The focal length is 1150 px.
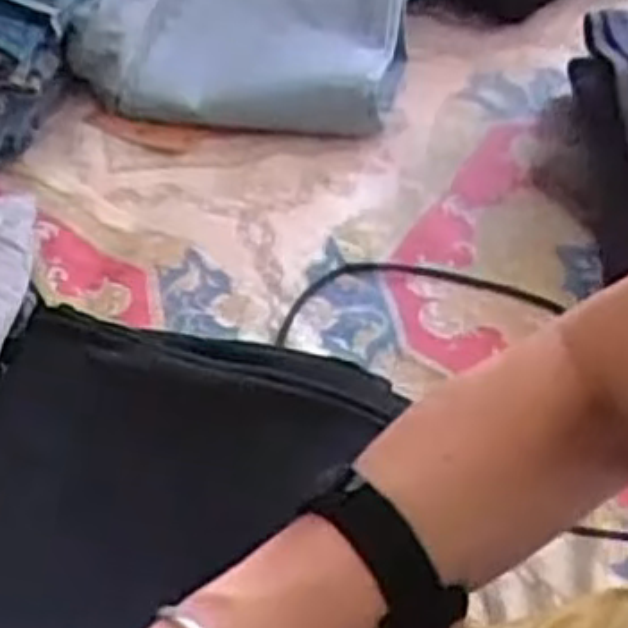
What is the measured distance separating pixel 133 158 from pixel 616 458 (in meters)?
0.502

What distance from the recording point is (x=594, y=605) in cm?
56.7

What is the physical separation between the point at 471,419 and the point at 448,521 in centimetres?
3.9

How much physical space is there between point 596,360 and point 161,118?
52.5 cm

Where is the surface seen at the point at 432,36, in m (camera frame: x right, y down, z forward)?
(0.088, -0.209, 0.895)

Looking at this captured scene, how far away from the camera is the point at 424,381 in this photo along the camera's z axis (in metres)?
0.720

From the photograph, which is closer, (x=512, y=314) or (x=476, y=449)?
(x=476, y=449)

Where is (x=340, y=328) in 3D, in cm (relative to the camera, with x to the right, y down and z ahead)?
(1.7, 1.0, 74.8)

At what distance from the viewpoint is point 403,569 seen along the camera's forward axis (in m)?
0.431

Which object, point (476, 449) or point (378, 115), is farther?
point (378, 115)

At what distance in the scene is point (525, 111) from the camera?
860mm

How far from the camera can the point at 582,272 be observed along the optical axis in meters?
0.746

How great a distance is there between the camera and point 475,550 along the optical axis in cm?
43.2

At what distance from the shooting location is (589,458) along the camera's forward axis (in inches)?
16.80

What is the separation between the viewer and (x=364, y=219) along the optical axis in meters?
0.805

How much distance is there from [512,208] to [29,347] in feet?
1.135

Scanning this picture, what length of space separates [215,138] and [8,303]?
268mm

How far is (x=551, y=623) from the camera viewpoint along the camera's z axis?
1.829 feet

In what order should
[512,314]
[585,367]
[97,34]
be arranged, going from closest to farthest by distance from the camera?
1. [585,367]
2. [512,314]
3. [97,34]

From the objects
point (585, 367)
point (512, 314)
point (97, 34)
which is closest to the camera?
point (585, 367)

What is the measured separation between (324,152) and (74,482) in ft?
1.090

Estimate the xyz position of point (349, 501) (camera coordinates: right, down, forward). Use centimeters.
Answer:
(1.3, 6.9, 42.6)
